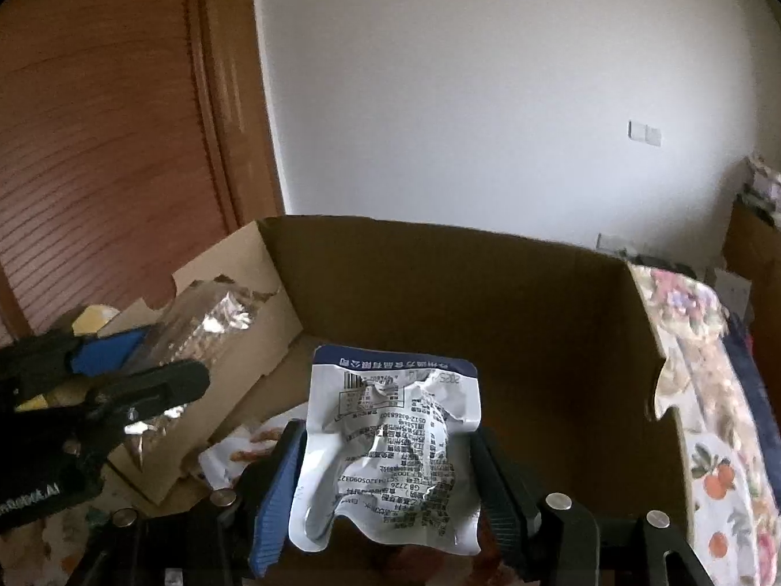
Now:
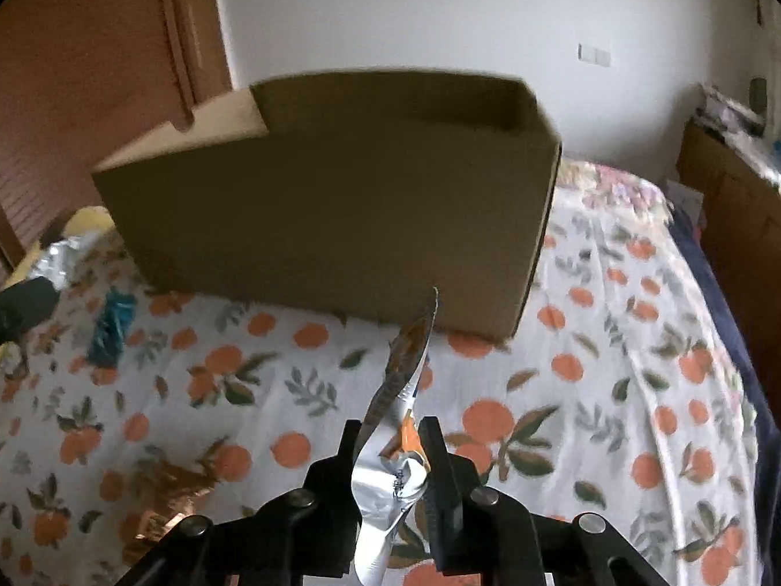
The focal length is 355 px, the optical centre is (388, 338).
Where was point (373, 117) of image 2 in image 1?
[418, 293]
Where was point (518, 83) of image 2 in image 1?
[618, 265]
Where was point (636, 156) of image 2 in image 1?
[683, 241]
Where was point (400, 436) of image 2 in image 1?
moved
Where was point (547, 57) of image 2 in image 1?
[597, 136]
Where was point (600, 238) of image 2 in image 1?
hidden
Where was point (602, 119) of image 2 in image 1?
[651, 203]
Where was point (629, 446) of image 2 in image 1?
out of view
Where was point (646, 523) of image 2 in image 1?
out of view
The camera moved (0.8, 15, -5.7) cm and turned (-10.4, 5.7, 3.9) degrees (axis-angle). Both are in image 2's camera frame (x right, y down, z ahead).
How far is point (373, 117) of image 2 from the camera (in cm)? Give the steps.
Same point in image 1: (418, 293)
Lens distortion: too large to triangulate
Estimated depth ~ 32.5 cm
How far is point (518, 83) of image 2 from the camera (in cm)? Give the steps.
Same point in image 1: (618, 265)
Lens distortion: too large to triangulate
Estimated depth ~ 25.7 cm
